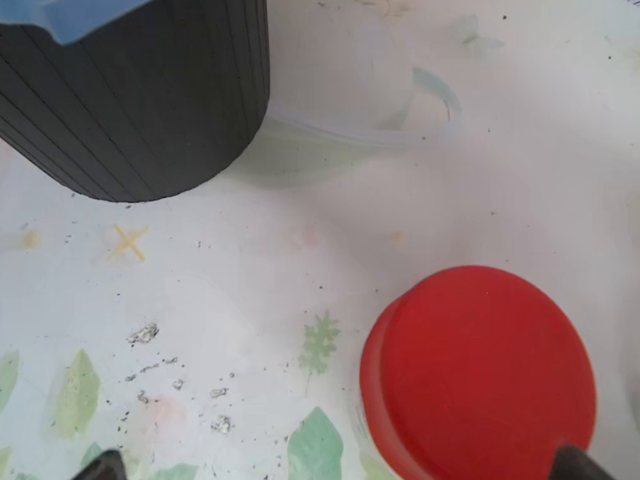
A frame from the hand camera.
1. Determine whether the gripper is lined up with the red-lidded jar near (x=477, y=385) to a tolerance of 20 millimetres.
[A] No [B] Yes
A
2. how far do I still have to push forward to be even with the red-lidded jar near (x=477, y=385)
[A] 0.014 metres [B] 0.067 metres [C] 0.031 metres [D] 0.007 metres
C
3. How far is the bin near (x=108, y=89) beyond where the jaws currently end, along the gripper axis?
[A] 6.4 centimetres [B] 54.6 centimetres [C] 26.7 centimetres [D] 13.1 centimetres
D
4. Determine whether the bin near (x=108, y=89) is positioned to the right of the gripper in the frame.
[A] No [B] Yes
A
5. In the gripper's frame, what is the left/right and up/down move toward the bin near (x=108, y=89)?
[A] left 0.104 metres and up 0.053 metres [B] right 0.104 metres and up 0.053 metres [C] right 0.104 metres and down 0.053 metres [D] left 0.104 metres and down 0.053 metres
A
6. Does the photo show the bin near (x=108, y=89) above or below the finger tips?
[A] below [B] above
B
